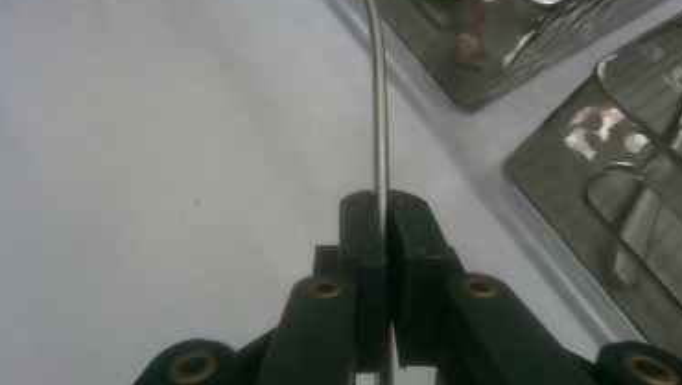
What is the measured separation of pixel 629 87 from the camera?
249 mm

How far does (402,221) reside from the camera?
3.41 inches

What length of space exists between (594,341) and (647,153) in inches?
3.76

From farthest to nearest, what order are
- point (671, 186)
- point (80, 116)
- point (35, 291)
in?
point (80, 116), point (35, 291), point (671, 186)

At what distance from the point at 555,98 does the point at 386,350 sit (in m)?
0.220

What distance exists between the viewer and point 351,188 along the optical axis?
20.2 centimetres

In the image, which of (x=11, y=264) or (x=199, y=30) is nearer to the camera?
(x=11, y=264)

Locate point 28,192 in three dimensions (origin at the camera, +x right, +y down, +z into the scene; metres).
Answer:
(-0.142, 0.000, 0.182)

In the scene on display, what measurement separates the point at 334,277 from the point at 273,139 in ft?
0.474

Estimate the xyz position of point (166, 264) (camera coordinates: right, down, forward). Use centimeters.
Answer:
(-7.7, 3.2, 17.8)

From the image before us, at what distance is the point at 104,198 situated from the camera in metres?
0.185

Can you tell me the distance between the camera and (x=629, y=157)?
151 millimetres

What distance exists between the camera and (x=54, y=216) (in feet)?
0.588

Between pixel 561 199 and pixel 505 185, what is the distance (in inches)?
1.17

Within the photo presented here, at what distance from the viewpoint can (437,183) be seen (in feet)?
0.686

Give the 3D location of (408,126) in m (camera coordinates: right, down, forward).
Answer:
(0.037, -0.036, 0.220)

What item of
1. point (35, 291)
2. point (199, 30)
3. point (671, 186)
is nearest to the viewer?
point (671, 186)

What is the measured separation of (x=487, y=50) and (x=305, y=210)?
0.115 m

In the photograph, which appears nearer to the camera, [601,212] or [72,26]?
[601,212]

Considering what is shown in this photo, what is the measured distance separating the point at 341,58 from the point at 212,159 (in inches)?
3.73

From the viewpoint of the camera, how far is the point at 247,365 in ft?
0.198

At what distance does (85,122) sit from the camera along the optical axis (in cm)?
19.8

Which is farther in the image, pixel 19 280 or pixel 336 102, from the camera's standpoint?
pixel 336 102
